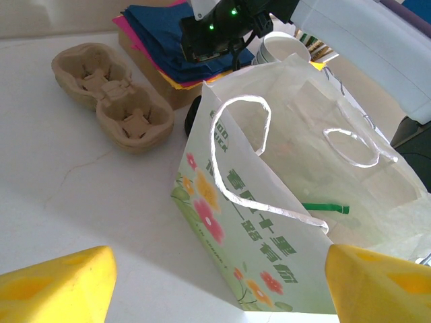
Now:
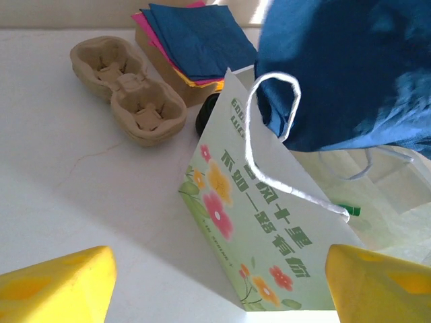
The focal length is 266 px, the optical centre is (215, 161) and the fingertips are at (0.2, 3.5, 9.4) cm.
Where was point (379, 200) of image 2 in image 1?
[367, 198]
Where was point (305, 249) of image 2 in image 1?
[290, 257]
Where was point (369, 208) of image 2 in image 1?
[358, 206]
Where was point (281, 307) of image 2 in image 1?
[275, 308]
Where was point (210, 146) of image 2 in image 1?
[195, 155]
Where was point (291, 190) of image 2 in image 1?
[268, 208]
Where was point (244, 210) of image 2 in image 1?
[231, 218]
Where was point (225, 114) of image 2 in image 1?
[205, 125]
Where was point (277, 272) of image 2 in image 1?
[267, 277]
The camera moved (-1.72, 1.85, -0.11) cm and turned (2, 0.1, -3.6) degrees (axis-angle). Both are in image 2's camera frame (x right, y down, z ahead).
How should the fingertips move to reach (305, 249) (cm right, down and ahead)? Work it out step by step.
Same point in image 1: (290, 257)
Lens distortion: small
Corrected for the turn = (290, 257) rotated by (-2, -0.1, 3.6) degrees = (284, 272)
Disparity in y = 272 − 249 = 23 px
Pixels from centre = 272 − 161 = 111 px
Depth = (focal length × move down − pixels from centre × move ahead) / disparity = (266 × 1.85 − 111 × (-0.11)) / 23 = (492.1 − (-12.21)) / 23 = 504.31 / 23 = 21.9 cm
Right of the camera = (x − centre x) × depth / focal length = (305 − 215) × 21.9 / 266 = 7.4 cm
Down from the camera = (y − centre y) × depth / focal length = (249 − 161) × 21.9 / 266 = 7.2 cm
Offset = (right, down, depth) − fingertips = (7.4, 7.2, 21.9) − (0.2, 3.5, 9.4) = (7.2, 3.7, 12.5) cm
Would closing now pinch that exact spot? no
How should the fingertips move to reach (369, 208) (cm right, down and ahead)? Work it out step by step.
Same point in image 1: (358, 206)
Lens distortion: small
Corrected for the turn = (358, 206) rotated by (-2, -0.1, 3.6) degrees = (355, 225)
Disparity in y = 225 − 208 = 17 px
Pixels from centre = 225 − 161 = 64 px
Depth = (focal length × move down − pixels from centre × move ahead) / disparity = (266 × 1.85 − 64 × (-0.11)) / 17 = (492.1 − (-7.04)) / 17 = 499.14 / 17 = 29.4 cm
Right of the camera ≈ 17.2 cm
Down from the camera ≈ 5.3 cm
Offset = (right, down, depth) − fingertips = (17.2, 5.3, 29.4) − (0.2, 3.5, 9.4) = (17.0, 1.8, 20.0) cm
Would closing now pinch that exact spot? no
